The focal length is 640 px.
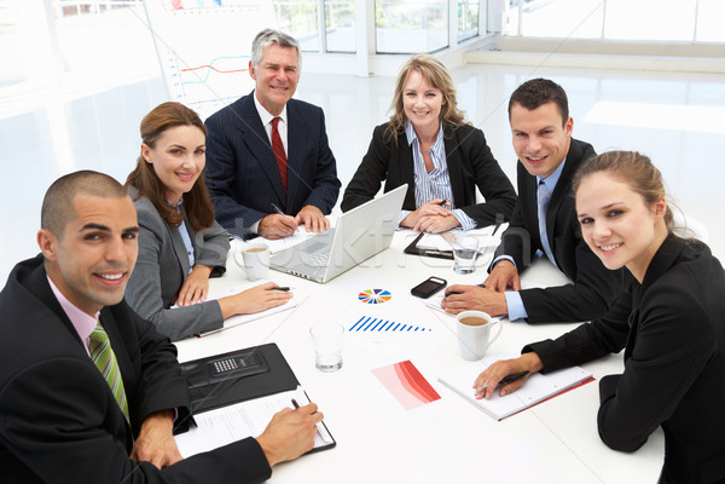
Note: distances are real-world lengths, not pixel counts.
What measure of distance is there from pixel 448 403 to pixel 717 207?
4.07 metres

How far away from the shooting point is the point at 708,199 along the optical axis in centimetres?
496

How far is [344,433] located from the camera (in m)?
1.50

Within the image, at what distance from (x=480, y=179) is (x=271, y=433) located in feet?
6.86

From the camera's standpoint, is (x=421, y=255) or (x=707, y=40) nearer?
(x=421, y=255)

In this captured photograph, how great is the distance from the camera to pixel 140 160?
222cm

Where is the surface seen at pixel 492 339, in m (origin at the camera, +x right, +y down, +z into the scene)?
(0.39, 0.29, 1.91)

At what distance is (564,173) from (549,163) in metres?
0.07

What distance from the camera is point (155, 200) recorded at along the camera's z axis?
218cm

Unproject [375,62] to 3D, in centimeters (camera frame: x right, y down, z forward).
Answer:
(20, -285, 1011)

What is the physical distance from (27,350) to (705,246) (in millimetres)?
1491

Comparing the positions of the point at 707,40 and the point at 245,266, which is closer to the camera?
the point at 245,266

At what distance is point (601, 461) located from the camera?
4.57 ft

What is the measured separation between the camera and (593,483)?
1.33 metres

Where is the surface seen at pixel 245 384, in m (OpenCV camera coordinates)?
(-0.31, 0.38, 1.69)

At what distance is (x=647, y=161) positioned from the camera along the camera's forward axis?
155cm

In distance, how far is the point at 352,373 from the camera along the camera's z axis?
1752 millimetres

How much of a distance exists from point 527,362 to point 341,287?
2.62 feet

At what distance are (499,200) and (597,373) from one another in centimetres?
137

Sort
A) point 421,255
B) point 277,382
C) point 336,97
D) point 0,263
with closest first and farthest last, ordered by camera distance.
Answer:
point 277,382
point 421,255
point 0,263
point 336,97

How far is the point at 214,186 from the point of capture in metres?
3.21

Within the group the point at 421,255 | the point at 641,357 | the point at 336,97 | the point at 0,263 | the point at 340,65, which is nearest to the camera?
the point at 641,357
